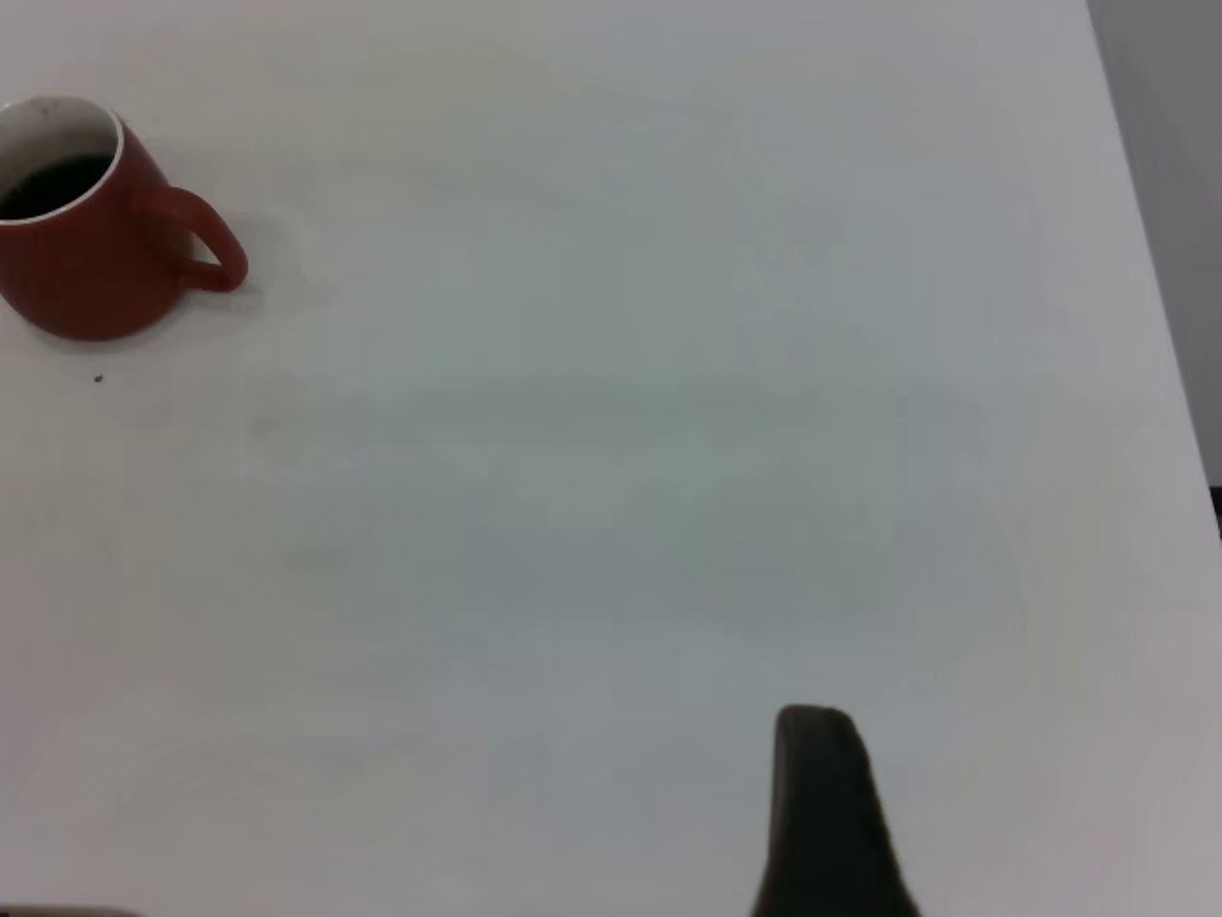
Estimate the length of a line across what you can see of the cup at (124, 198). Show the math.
Physical size: about 10.6 cm
Edge pixels: (124, 121), (124, 337)
Size in pixels = 337 - 121 = 216 px
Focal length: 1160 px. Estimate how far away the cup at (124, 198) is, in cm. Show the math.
Depth = focal length * physical size / size in pixels = 1160 * 10.6 / 216 = 56.9 cm
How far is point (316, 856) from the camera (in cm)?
45.6
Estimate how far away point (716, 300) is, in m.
0.592
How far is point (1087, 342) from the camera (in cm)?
57.8
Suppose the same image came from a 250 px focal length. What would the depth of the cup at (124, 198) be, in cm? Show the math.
Depth = focal length * physical size / size in pixels = 250 * 10.6 / 216 = 12.3 cm
